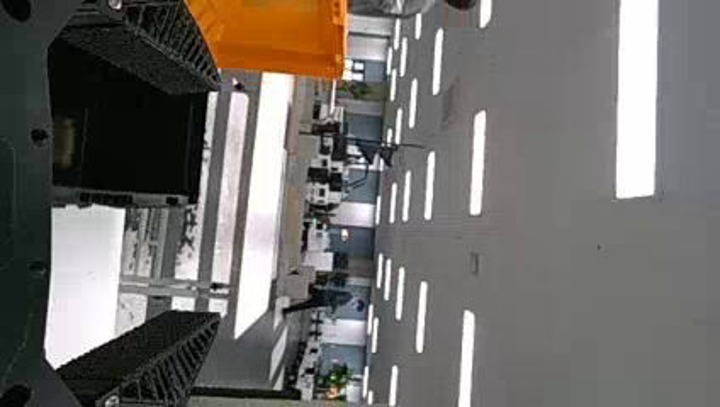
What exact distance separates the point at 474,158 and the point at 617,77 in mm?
2256

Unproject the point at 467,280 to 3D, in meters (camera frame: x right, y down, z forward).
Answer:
(1.334, 0.981, 4.561)

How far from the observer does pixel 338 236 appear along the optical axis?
40.384 ft

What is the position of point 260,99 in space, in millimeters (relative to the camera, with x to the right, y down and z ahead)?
(-370, -383, 1367)

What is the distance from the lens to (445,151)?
6083 millimetres

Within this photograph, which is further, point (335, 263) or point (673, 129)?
point (335, 263)

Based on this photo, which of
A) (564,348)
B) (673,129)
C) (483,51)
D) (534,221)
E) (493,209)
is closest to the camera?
(673,129)

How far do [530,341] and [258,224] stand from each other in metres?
2.579

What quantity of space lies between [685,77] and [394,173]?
916.4 cm

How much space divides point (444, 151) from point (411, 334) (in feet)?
11.953

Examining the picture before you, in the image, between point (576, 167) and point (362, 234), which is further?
point (362, 234)

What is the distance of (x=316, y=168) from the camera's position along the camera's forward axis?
30.628 ft

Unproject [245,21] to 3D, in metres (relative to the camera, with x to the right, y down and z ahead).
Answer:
(-0.132, -0.209, 0.423)

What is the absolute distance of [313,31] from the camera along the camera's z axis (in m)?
0.425

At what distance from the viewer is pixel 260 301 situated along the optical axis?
1.619 meters

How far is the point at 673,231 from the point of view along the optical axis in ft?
5.829

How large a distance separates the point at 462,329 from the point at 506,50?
131.65 inches

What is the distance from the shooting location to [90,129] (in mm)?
462

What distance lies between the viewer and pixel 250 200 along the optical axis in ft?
4.443

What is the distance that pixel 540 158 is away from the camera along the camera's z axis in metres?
3.122

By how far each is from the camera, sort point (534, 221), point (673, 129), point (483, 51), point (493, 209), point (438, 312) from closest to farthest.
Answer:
point (673, 129)
point (534, 221)
point (493, 209)
point (483, 51)
point (438, 312)

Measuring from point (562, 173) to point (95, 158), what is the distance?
9.790 ft

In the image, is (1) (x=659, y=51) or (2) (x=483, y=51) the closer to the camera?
(1) (x=659, y=51)
